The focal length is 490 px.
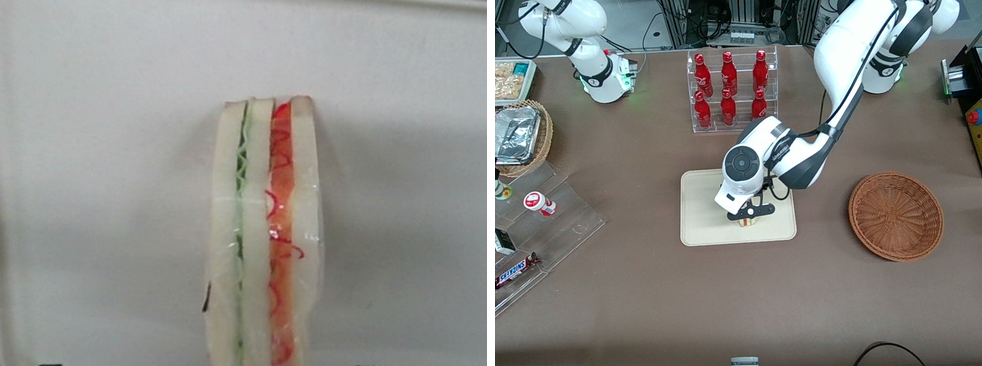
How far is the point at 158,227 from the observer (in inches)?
11.33

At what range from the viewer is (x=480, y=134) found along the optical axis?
26.0cm

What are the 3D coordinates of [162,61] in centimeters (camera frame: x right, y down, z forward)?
(-4.2, -6.3, 26.1)

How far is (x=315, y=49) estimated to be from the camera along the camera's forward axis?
25.4 cm

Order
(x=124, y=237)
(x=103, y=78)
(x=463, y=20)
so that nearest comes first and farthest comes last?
(x=463, y=20), (x=103, y=78), (x=124, y=237)

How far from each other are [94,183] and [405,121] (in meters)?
0.176

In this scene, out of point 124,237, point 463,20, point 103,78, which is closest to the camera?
point 463,20

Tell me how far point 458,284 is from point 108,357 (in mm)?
226

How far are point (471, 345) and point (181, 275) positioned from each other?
0.606 feet

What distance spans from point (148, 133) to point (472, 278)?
20.5 centimetres

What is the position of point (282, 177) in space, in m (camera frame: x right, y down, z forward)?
(0.018, -0.002, 0.227)

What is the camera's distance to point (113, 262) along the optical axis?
0.297 m

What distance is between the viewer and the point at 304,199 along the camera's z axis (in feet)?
0.726

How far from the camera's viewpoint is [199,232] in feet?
0.942

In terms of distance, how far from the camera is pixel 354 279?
0.947 ft

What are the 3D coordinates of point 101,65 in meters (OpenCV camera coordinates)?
(-0.075, -0.062, 0.263)

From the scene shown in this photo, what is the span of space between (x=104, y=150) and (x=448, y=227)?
19.9 cm

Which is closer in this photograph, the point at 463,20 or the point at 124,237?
the point at 463,20

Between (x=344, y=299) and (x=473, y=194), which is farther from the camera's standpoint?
(x=344, y=299)

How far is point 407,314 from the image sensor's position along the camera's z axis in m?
0.293

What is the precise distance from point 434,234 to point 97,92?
204 mm

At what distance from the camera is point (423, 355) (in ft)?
0.987
